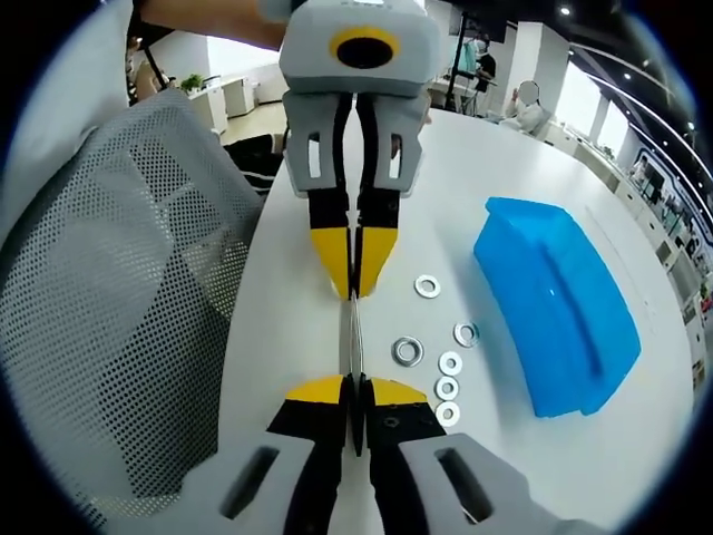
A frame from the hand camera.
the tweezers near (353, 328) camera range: 143 mm.
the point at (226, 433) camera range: 96 mm.
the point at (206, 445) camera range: 109 mm.
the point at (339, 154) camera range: 122 mm.
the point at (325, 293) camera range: 159 mm.
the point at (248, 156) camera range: 710 mm.
